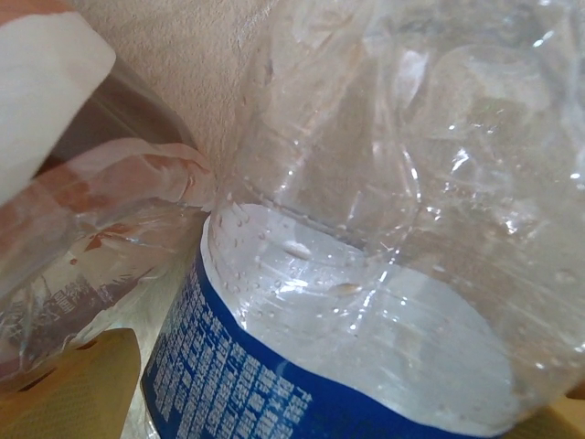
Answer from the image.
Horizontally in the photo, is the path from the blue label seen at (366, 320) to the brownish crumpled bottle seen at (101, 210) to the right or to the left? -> left
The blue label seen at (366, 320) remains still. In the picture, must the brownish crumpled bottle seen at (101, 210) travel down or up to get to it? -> down
